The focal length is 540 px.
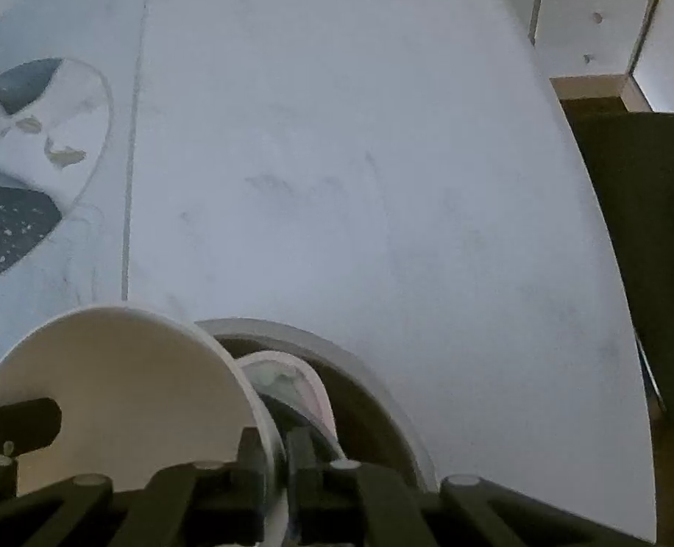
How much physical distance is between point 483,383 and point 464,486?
7.96 inches

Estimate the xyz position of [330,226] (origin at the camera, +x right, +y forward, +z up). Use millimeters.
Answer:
(-4, 329, 29)

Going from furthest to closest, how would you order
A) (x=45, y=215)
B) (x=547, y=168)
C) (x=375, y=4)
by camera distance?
(x=375, y=4), (x=45, y=215), (x=547, y=168)

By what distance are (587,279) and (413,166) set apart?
0.418 feet

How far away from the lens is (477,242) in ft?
1.034

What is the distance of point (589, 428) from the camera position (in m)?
0.263

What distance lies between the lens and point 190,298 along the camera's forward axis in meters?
0.319

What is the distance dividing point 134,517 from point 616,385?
0.273 m

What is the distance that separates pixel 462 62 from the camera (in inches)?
14.84

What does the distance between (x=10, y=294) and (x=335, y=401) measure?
0.827 ft

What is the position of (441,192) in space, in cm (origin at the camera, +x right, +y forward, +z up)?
(6.5, 33.2, 5.0)

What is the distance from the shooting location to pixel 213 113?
380mm

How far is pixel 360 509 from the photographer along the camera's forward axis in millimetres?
87

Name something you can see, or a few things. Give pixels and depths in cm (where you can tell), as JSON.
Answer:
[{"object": "small pink-rimmed dish", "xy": [293, 389]}, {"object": "grey plate", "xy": [360, 370], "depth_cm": 23.5}]

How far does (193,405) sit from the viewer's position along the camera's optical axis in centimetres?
16.4

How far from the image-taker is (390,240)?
32.2cm

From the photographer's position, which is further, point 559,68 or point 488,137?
point 559,68

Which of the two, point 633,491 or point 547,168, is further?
point 547,168
